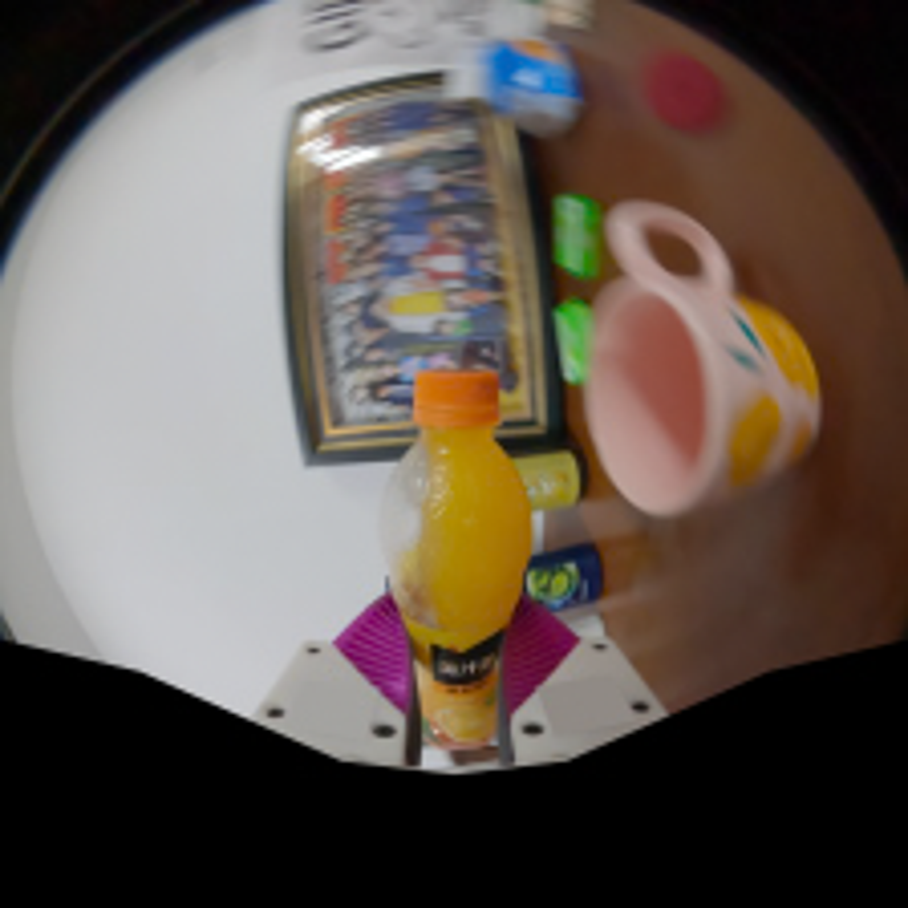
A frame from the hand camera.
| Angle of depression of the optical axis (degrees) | 5 |
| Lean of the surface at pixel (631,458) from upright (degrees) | 9 |
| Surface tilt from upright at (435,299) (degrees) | 11 |
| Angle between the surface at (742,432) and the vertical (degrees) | 9 |
